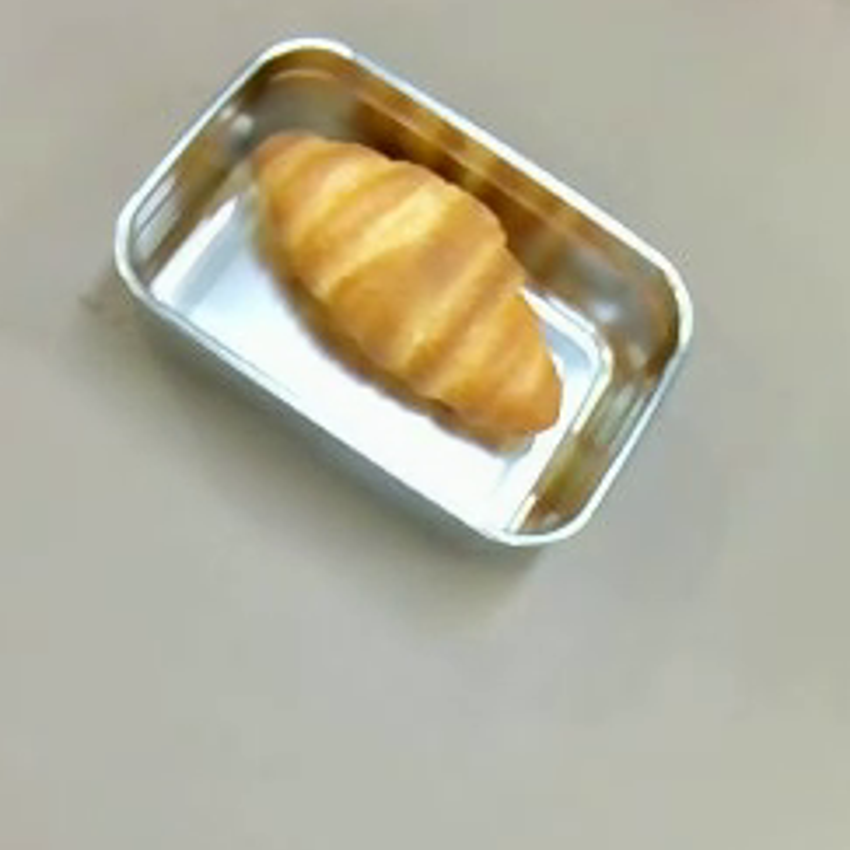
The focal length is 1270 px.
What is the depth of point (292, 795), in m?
0.435
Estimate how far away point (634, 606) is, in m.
0.471
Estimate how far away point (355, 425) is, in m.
0.464
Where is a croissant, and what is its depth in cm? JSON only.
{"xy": [404, 267], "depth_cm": 43.5}
